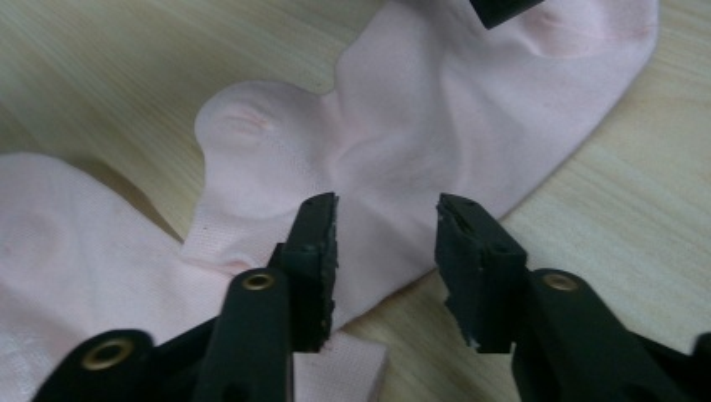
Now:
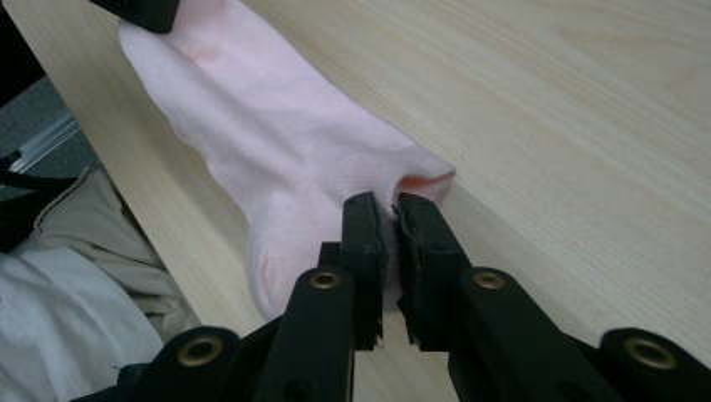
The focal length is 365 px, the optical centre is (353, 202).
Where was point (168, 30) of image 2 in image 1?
moved
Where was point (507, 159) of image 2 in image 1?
hidden
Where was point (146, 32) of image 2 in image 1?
moved
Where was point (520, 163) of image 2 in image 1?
hidden
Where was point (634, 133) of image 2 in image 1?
[667, 255]
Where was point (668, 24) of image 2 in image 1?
[682, 67]
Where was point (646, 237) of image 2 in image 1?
out of view
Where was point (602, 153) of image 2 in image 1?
[624, 295]
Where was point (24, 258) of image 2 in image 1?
out of view
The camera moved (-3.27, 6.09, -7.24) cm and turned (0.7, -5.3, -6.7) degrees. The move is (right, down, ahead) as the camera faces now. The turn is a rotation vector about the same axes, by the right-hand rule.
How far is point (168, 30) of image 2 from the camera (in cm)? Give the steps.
Same point in image 1: it moved, so can't triangulate
Depth by eye ≈ 17.3 cm
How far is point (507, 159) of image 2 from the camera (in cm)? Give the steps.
Same point in image 1: hidden, so can't triangulate
Depth by eye ≈ 17.8 cm
